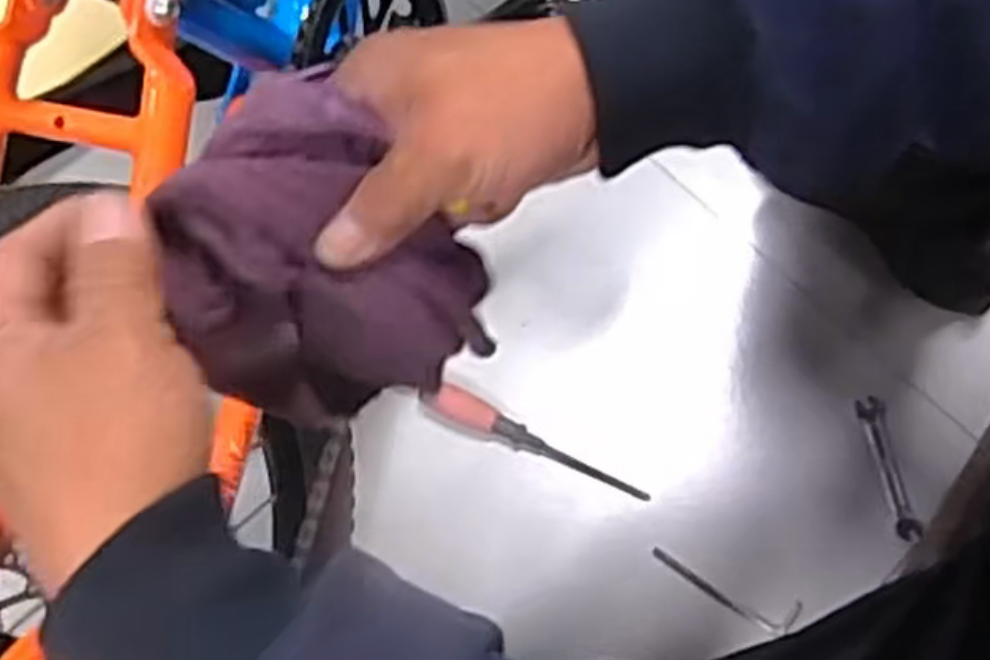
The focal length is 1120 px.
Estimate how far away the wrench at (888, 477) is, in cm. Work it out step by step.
Edges: (865, 397), (914, 543)
Actual size across the line of sight ≈ 12.8 cm
Size in the image = √((914 - 865)² + (543 - 397)²) = 154 px
Depth = focal length × actual size / size in the image = 1120 × 12.8 / 154 = 93.1 cm
